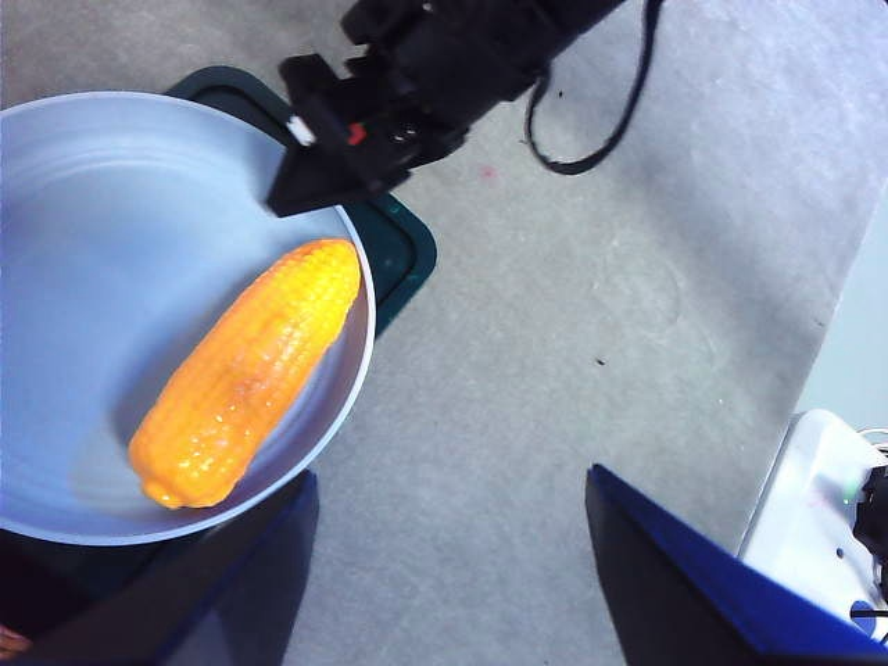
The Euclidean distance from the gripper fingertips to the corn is 157 mm.
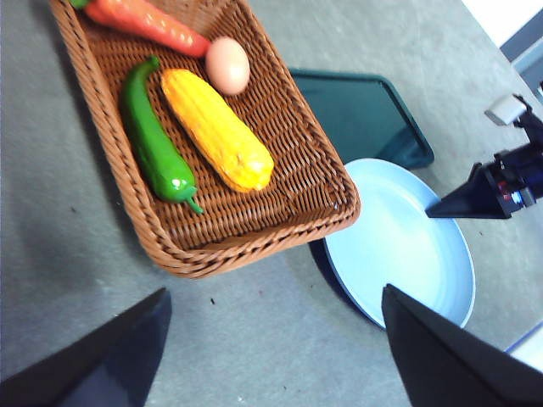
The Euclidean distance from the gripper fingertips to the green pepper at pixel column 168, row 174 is 196 mm.
